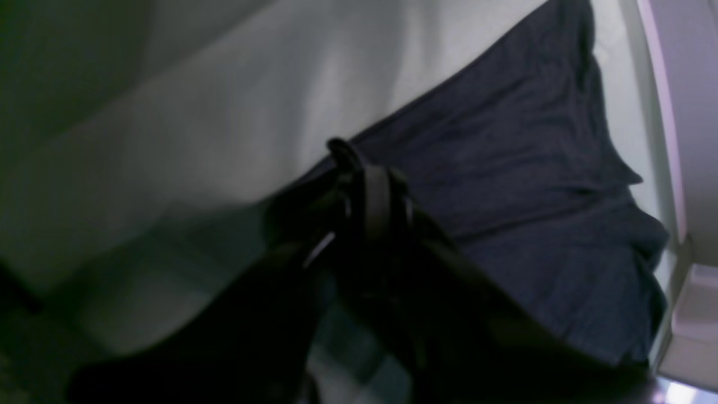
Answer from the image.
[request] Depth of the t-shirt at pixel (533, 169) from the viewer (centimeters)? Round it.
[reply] The depth is 33 cm.
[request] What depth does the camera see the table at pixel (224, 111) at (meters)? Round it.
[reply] 0.18 m.
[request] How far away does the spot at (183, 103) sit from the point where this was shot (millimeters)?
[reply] 166 mm or so.
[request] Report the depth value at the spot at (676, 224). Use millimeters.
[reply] About 586 mm from the camera.
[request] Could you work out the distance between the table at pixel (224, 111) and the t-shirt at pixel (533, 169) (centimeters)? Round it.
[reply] Around 31 cm.
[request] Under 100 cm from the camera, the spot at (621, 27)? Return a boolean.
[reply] true
